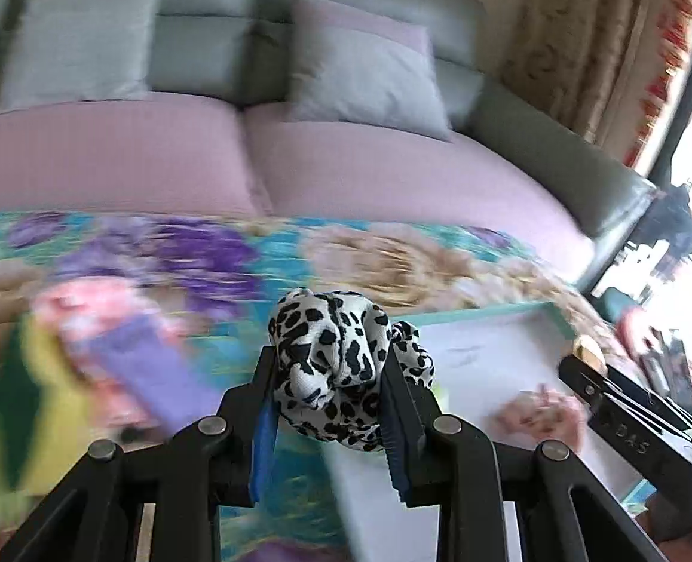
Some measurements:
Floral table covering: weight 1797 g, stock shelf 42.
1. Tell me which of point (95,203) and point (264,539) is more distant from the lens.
point (95,203)
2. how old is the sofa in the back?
Can't tell from the photo
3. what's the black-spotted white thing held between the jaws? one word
Scrunchie
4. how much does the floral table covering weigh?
The floral table covering weighs 1797 g.
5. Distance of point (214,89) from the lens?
0.790 m
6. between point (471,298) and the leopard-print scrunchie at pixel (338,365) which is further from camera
point (471,298)
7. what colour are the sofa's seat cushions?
Dusty pink
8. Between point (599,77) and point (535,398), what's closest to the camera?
point (535,398)
